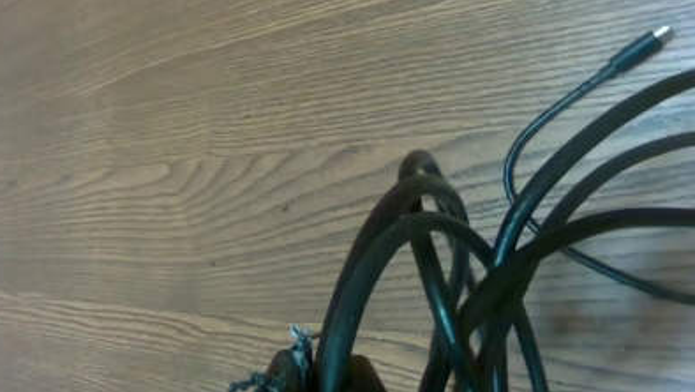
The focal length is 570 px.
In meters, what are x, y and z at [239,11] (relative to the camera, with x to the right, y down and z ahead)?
(-0.084, -0.143, 0.437)

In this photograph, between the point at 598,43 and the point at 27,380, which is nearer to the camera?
the point at 598,43

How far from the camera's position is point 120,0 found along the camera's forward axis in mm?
519

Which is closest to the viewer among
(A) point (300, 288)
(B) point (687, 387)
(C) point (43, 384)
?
(B) point (687, 387)

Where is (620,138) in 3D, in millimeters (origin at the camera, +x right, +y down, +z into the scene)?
(139, -29, 292)

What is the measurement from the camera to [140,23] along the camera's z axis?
504mm

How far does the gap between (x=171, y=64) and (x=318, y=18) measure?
15.4 cm

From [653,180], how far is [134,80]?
1.374ft

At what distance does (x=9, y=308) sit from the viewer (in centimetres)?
61.7

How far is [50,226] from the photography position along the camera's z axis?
577 millimetres

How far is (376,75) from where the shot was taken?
1.212 ft

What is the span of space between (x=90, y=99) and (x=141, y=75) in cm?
7.9

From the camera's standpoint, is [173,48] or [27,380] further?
[27,380]

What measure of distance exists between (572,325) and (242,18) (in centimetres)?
31.4

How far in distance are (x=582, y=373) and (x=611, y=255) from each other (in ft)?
0.208

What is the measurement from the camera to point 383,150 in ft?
1.203

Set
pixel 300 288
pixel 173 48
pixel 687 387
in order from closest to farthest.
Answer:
1. pixel 687 387
2. pixel 300 288
3. pixel 173 48

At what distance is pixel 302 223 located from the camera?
15.78 inches

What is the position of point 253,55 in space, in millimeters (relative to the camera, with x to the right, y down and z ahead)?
(-72, -106, 428)

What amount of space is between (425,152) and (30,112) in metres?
0.470

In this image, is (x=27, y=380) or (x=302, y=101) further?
(x=27, y=380)

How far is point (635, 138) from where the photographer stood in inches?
11.33

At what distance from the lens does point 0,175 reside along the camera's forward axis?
63.6cm
